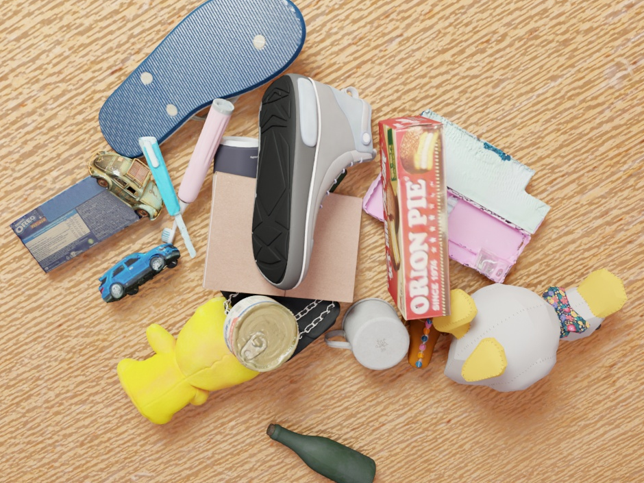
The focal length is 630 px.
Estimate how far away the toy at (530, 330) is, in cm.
86.0
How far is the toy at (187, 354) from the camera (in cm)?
86.5
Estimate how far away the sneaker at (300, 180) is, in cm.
77.2
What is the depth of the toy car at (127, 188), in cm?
79.4
